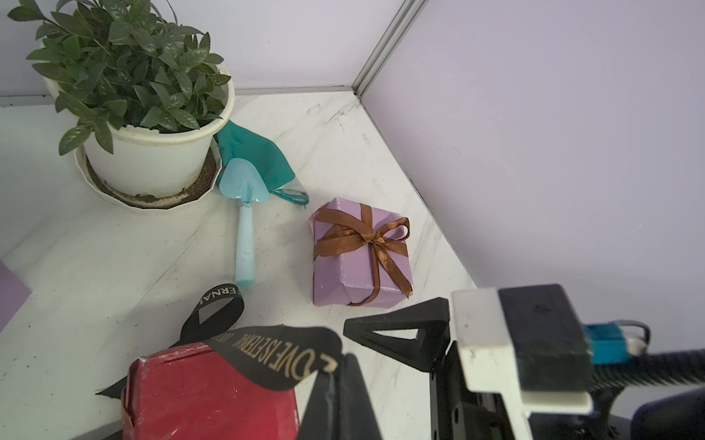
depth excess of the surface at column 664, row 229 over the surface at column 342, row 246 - 74 mm
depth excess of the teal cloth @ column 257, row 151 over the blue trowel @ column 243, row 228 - 86 mm
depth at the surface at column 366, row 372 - 439 mm
